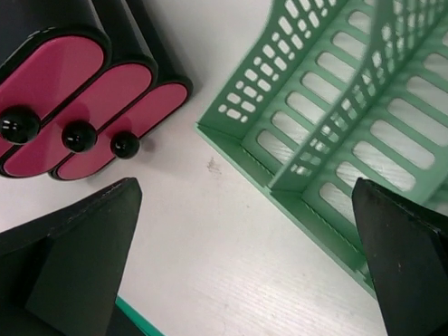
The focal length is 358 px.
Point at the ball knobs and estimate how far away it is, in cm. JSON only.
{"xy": [19, 126], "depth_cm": 27.2}
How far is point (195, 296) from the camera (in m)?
0.36
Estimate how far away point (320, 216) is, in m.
0.31
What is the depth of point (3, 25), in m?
0.25
